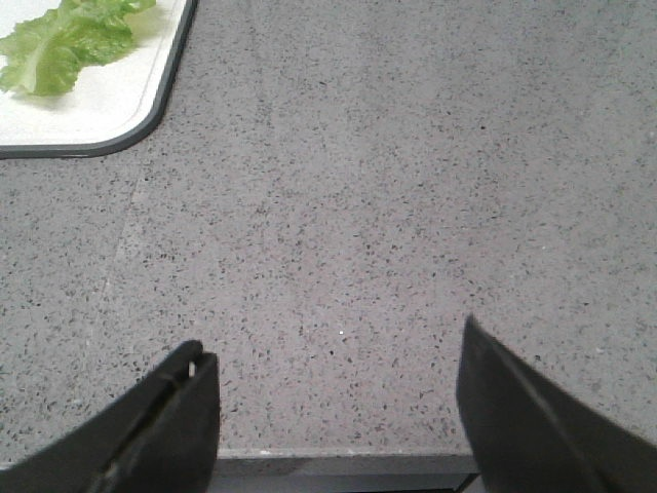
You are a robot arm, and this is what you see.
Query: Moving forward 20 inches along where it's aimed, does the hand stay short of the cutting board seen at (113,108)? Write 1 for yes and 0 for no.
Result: 0
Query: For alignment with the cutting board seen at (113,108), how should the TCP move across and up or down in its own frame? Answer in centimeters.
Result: Left: 16 centimeters, up: 3 centimeters.
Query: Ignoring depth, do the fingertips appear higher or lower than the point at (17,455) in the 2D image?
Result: Higher.
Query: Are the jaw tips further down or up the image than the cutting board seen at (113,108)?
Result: Down.
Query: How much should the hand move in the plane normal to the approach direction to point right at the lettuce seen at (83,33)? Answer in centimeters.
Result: Left: 20 centimeters, up: 8 centimeters.
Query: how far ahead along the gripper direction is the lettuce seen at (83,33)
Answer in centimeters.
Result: 34 centimeters.
